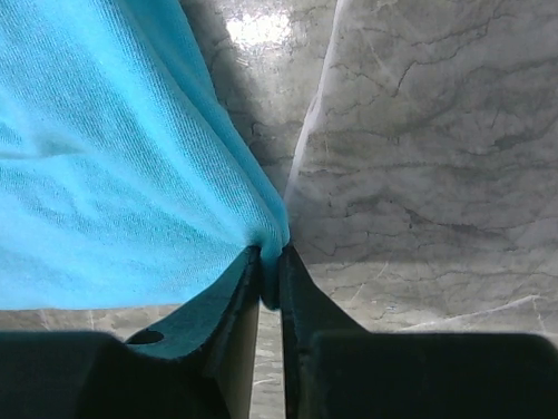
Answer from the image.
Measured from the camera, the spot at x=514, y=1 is 8.2 centimetres away.
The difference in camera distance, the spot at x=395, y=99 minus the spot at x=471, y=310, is -4.6 centimetres.
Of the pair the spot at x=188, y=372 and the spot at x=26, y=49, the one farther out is the spot at x=26, y=49.
